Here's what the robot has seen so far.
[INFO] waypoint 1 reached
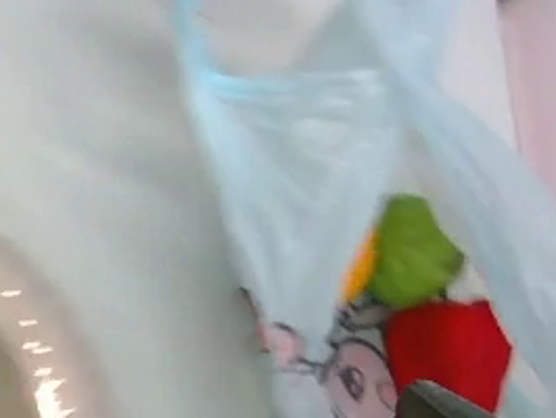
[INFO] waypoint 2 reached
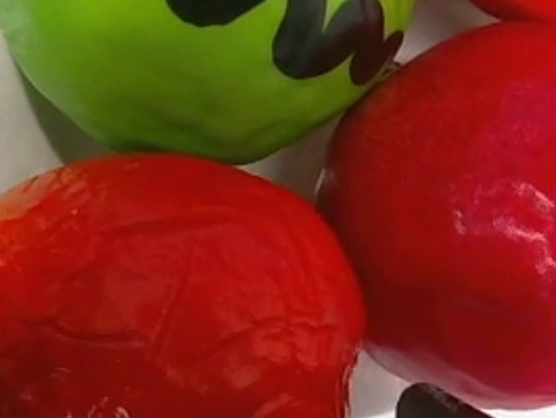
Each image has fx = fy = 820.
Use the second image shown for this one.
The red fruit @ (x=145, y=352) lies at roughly 0.118 meters from the camera.
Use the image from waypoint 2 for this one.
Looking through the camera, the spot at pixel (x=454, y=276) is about 0.152 meters away.
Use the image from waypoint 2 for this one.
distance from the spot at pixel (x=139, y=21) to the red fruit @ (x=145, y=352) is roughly 0.053 meters
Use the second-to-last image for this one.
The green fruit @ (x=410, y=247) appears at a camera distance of 0.548 meters.
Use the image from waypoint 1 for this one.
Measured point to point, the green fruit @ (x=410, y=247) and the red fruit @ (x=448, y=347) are 0.068 meters apart.
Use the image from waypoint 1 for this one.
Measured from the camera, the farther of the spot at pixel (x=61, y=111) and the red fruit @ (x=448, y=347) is the red fruit @ (x=448, y=347).
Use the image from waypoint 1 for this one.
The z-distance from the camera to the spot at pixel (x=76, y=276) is 0.390 meters.
